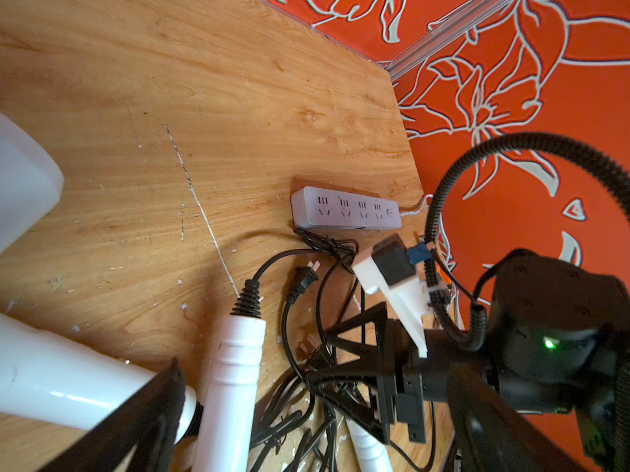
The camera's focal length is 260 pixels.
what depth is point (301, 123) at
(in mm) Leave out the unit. 365
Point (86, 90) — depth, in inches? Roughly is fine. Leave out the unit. 8
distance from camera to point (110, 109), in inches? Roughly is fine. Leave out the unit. 8
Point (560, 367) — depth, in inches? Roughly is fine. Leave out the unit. 7
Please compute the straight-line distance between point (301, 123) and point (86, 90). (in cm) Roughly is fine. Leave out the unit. 23
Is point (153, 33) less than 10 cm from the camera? nope
